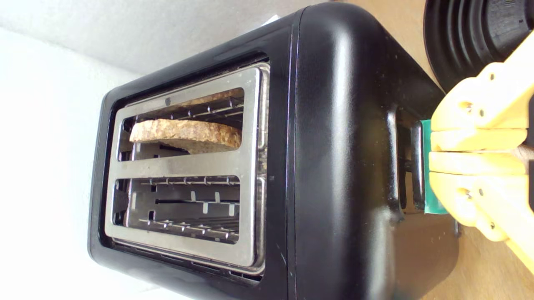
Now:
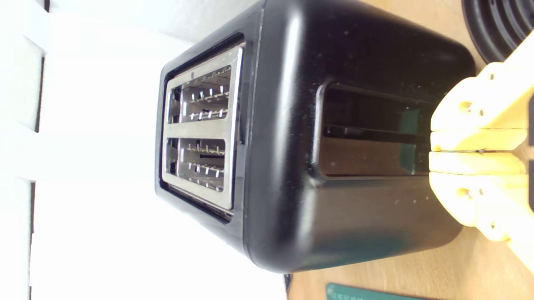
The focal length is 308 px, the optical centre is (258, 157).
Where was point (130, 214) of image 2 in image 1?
[48, 283]
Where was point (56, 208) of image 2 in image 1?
out of view
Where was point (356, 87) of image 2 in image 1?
[407, 114]
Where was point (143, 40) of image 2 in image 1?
[72, 65]
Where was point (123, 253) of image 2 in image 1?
out of view
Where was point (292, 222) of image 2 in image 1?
[367, 275]
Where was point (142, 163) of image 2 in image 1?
[65, 214]
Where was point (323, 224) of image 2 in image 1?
[395, 274]
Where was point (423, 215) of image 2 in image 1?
[445, 250]
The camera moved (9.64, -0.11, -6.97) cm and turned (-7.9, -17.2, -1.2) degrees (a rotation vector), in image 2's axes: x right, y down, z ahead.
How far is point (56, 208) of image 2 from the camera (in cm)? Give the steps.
Same point in image 1: out of view, so can't triangulate
Estimated depth ≈ 60.0 cm
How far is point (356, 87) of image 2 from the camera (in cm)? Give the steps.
Same point in image 1: (407, 114)
Lens distortion: small
With the camera's turn undone = (407, 114) rotated by (7.9, 17.2, 1.2) degrees = (556, 59)
Disparity in x = 556 − 356 = 200 px
Pixels from centre = 556 − 258 = 298 px
Depth = (focal length × move right − pixels from centre × move ahead) / disparity = (308 × 9.64 − 298 × (-6.97)) / 200 = (2969.12 − (-2077.06)) / 200 = 5046.18 / 200 = 25.2 cm
